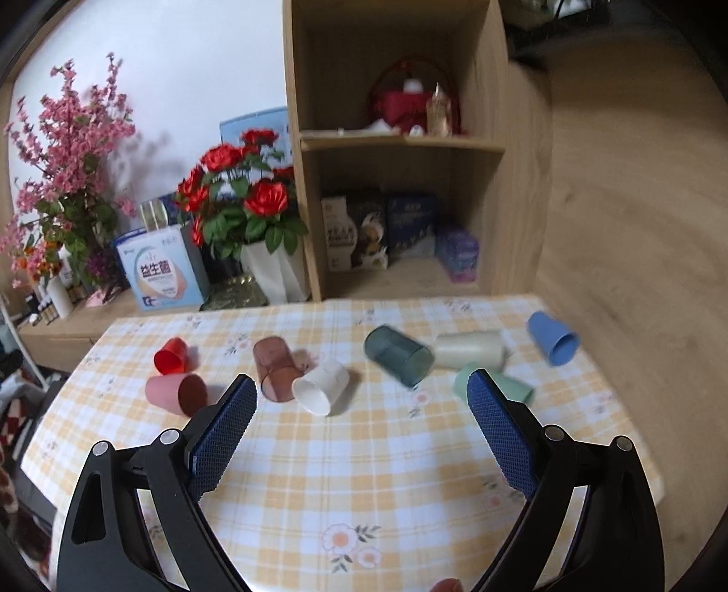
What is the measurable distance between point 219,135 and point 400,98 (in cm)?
58.9

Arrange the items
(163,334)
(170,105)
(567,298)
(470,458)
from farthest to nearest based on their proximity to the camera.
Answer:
(170,105)
(163,334)
(567,298)
(470,458)

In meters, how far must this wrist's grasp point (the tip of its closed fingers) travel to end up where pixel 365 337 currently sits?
0.40

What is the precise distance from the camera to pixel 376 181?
82.0 centimetres

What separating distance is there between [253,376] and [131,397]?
0.899 ft

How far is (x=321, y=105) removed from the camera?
67.4 cm

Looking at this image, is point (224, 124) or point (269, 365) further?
point (224, 124)

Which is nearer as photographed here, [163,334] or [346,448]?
[346,448]

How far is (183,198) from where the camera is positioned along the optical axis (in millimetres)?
555

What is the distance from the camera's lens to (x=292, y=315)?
60.1 centimetres

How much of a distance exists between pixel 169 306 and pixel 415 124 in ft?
2.81

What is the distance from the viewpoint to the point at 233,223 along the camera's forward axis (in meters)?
0.48

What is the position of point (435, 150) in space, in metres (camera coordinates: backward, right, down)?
(-0.755, 0.233, -0.470)

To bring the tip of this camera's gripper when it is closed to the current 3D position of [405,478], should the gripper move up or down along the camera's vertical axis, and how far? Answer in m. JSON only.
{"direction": "down", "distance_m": 0.173}

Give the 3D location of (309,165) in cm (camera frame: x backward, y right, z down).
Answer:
(-55.5, -10.8, -29.7)

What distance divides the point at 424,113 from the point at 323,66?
0.35m

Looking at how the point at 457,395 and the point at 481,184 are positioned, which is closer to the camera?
the point at 457,395

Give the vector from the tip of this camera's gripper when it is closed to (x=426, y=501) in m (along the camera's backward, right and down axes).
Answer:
(-0.126, 0.075, 0.189)

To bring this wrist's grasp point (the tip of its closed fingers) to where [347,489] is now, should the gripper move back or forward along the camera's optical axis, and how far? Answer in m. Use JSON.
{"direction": "forward", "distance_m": 0.149}

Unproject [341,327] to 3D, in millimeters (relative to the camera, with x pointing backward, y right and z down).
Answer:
(-559, -36, 49)

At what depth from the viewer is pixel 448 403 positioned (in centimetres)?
37.6

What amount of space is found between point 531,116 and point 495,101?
0.275 feet

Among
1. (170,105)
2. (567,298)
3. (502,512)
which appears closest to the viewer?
(502,512)

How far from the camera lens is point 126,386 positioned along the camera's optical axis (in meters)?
0.41

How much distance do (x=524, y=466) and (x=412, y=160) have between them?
87.4 centimetres

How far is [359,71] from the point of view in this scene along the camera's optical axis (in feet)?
2.02

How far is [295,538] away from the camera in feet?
0.73
